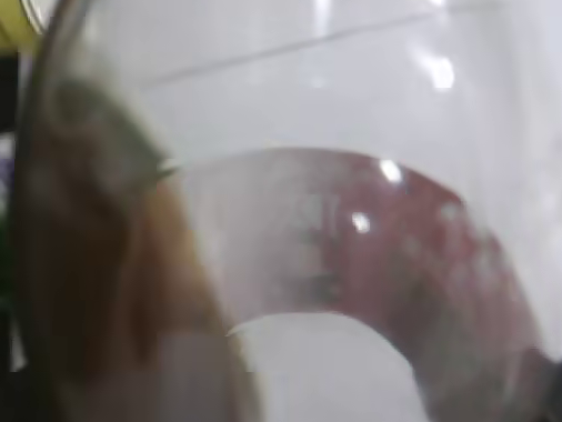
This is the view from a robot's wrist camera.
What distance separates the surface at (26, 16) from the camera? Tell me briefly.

The depth is 42.4 cm.

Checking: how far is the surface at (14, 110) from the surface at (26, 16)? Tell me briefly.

Straight line: 9.1 cm.

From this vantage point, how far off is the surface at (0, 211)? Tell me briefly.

Close to 39.9 cm.

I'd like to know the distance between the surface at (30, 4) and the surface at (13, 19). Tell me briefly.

They're about 1.9 cm apart.

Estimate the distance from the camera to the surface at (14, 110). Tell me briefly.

It's 48.0 cm away.

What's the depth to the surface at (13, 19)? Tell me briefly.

42.7 cm.

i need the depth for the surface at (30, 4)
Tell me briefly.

That's 42.1 cm.

